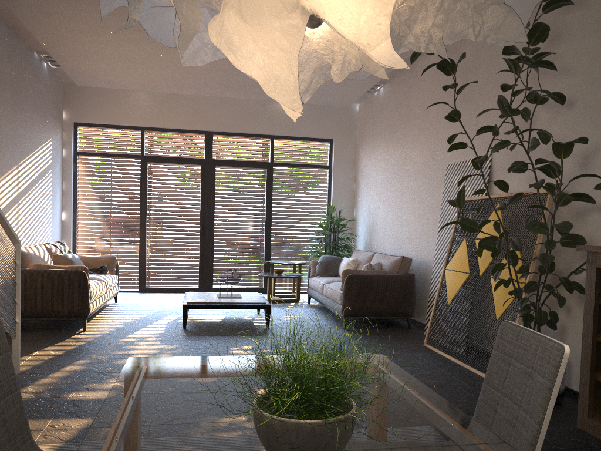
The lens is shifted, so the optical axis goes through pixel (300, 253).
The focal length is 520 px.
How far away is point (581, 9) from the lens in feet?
13.1

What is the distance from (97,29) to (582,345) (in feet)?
19.1

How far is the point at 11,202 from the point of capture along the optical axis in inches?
253

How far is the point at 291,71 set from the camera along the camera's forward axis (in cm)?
98

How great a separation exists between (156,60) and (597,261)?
598 centimetres

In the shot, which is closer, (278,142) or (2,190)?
(2,190)

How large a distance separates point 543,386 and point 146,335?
15.9ft

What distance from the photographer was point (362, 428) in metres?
1.32

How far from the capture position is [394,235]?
774cm

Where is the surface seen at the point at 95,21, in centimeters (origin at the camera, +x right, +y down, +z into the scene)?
(-225, -255, 571)

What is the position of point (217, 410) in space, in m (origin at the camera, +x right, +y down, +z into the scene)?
(-0.23, 0.43, 1.42)

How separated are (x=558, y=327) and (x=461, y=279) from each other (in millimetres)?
1194

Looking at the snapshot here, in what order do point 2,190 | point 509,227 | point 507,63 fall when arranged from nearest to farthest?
point 507,63 → point 509,227 → point 2,190

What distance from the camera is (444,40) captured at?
128cm

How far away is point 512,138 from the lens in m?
4.82

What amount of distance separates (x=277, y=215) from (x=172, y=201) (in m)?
1.92

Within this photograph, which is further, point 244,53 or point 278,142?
point 278,142

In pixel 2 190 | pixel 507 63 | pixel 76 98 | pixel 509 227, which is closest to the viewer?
pixel 507 63

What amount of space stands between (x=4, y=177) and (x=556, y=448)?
6288mm

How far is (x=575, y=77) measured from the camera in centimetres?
402

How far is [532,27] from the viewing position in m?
3.55

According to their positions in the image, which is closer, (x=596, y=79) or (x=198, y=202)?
(x=596, y=79)

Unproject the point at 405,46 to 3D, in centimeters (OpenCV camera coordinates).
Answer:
(28, -56, 141)
